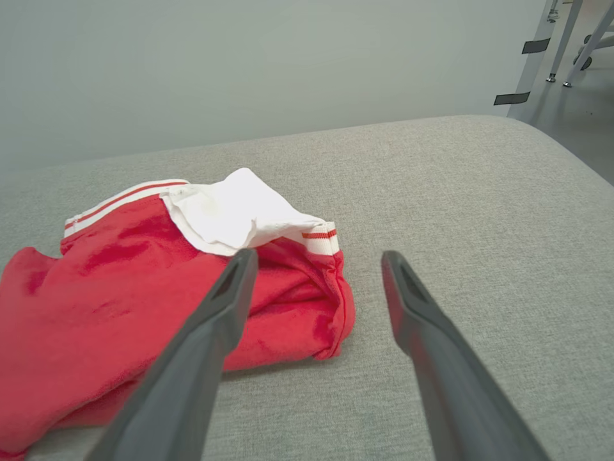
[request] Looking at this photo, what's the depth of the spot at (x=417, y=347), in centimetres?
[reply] I'd say 7.8 centimetres.
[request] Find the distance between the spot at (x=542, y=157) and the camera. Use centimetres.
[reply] 33.8 centimetres.
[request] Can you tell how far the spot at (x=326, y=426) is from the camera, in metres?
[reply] Around 0.173 metres.
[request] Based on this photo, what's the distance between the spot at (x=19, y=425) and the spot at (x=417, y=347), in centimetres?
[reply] That's roughly 20.0 centimetres.
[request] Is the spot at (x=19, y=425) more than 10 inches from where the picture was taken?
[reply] No.
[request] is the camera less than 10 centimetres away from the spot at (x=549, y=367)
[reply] No.
